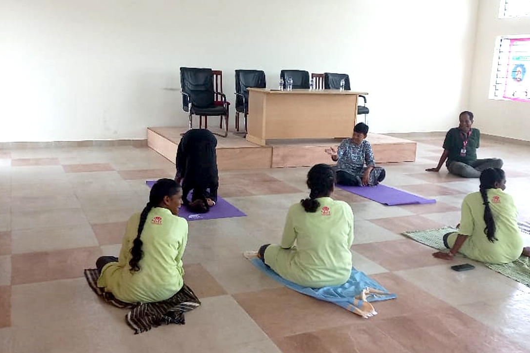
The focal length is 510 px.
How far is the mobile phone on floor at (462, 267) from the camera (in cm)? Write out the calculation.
Edges: (451, 269), (474, 265)
True span ≈ 16.4 cm
Span in pixels = √((474 - 451)² + (269 - 265)²) = 23 px
Distance from the camera = focal length × true span / span in pixels = 510 × 16.4 / 23 = 363.7 cm
